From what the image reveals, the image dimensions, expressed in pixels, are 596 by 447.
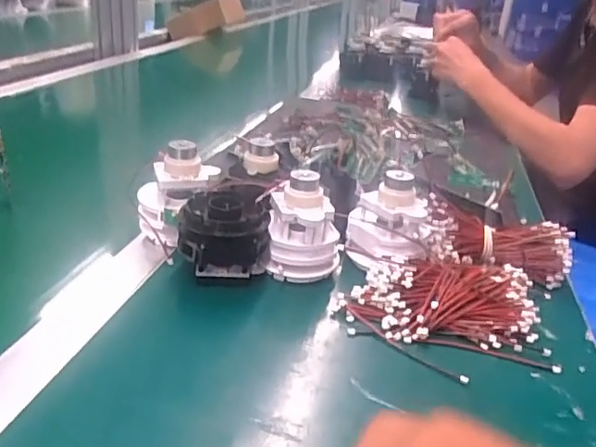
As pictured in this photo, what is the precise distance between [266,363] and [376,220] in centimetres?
17.2

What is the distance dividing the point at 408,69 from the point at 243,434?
1192 mm

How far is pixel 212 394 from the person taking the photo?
34.0 centimetres

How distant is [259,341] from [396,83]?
1139 millimetres

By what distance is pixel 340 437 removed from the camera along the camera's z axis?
1.037 feet

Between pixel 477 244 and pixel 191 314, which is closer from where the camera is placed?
pixel 191 314

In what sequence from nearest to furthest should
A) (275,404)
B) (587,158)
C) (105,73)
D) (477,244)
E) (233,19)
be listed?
(275,404) < (477,244) < (587,158) < (105,73) < (233,19)

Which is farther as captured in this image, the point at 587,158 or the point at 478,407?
the point at 587,158

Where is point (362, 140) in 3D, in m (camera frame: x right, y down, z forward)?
(0.078, -0.101, 0.690)

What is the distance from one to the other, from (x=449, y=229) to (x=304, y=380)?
213 millimetres

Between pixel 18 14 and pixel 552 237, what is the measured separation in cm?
168.3

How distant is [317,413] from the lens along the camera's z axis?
33.1cm

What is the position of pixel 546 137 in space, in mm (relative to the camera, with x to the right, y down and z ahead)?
(380, -132, 869)

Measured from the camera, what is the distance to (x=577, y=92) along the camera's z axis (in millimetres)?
879

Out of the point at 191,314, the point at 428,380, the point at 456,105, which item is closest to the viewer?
the point at 428,380

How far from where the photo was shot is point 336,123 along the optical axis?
2.684ft

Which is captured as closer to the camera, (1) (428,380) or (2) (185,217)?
(1) (428,380)

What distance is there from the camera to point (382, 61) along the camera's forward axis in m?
1.305

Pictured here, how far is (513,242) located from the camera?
0.499m

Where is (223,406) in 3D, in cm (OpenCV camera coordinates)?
(-4.3, 10.6, 32.9)

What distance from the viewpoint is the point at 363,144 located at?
0.694 meters

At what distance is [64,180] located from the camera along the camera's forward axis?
159.1 cm
